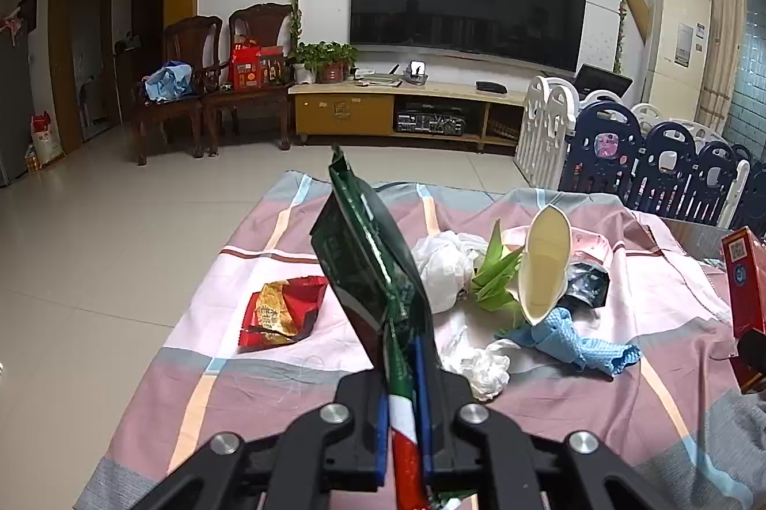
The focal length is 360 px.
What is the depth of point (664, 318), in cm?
32.8
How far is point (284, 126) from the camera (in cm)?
204.3
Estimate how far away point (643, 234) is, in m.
0.459
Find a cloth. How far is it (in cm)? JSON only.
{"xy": [170, 80], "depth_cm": 184.5}
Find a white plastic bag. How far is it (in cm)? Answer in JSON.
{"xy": [445, 257], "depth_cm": 31.5}
